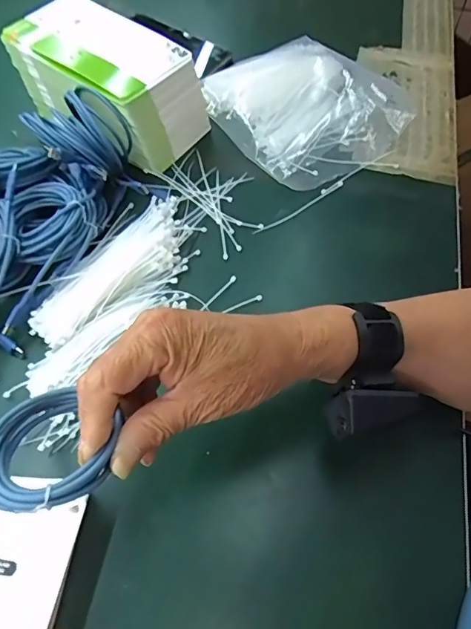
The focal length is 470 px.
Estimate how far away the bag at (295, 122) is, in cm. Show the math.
Edge pixels: (243, 155), (398, 84)
Actual span ≈ 19.5 cm
Span in the image = √((398 - 243)² + (155 - 84)²) = 170 px
Distance = focal length · actual span / span in the image = 470 · 19.5 / 170 = 53.9 cm
